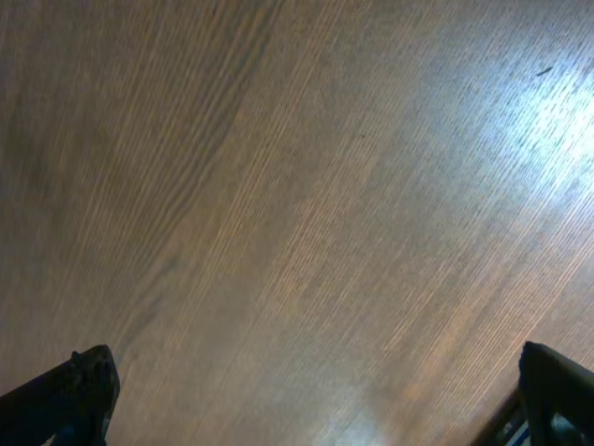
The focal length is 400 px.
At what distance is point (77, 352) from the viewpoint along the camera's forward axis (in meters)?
0.330

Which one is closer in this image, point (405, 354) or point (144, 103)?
point (144, 103)

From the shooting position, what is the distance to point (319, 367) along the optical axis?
338mm

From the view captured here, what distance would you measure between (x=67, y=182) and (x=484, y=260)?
310mm

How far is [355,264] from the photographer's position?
305 millimetres

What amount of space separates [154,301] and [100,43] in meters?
0.184

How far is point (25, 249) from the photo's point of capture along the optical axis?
11.79 inches

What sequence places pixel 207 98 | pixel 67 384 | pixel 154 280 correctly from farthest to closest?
pixel 154 280 > pixel 207 98 > pixel 67 384

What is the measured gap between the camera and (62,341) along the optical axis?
1.073 ft

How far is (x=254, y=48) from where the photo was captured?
25.2 centimetres

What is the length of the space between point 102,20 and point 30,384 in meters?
0.241

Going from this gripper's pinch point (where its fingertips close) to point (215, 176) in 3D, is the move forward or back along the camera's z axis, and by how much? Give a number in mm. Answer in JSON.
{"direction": "forward", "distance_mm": 186}

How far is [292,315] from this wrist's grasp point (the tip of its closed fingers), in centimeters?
22.9

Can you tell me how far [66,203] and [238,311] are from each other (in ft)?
0.483

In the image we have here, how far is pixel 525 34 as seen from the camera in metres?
0.249

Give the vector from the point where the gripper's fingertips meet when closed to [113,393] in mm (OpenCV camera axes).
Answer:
(-47, 7, 3)

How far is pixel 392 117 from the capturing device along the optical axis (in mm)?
267

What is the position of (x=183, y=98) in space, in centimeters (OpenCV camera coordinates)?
(-7.4, -8.1, 26.3)

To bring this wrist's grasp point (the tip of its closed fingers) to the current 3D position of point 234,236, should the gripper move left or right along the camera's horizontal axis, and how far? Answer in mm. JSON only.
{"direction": "left", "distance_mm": 48}

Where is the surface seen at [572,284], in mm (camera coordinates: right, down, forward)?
(220, 49, 313)

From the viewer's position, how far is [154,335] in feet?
1.068

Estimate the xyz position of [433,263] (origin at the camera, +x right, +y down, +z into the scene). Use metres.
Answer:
(0.105, 0.031, 0.305)

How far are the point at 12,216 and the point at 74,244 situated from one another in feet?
0.150

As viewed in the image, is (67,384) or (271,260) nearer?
(67,384)

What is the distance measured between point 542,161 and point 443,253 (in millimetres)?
94

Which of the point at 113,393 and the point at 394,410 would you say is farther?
the point at 394,410

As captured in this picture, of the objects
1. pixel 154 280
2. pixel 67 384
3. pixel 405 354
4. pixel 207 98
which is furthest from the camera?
pixel 405 354
